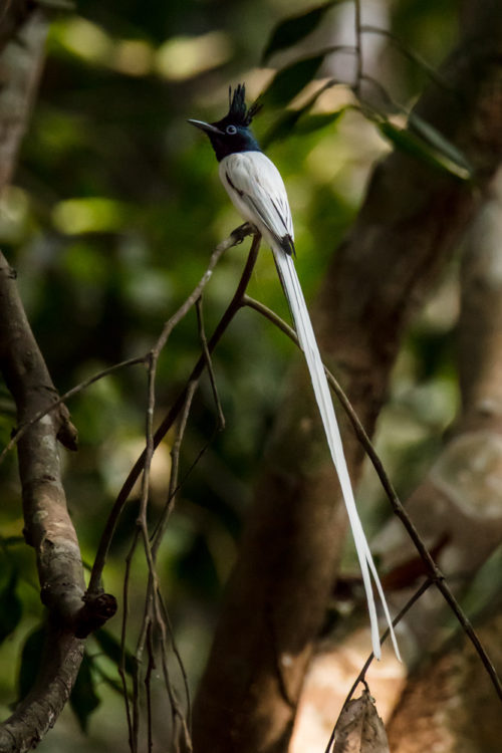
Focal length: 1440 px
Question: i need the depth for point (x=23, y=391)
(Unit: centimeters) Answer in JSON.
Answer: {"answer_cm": 102.8}

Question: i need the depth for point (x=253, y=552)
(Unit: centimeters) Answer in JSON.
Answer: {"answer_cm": 143.7}

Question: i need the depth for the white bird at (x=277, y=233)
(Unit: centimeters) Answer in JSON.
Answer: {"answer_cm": 96.1}

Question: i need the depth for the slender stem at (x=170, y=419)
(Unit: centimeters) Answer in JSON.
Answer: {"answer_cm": 91.8}

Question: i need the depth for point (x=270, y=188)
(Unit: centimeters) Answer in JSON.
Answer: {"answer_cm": 97.0}

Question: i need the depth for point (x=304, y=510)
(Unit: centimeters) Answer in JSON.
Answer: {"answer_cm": 142.2}

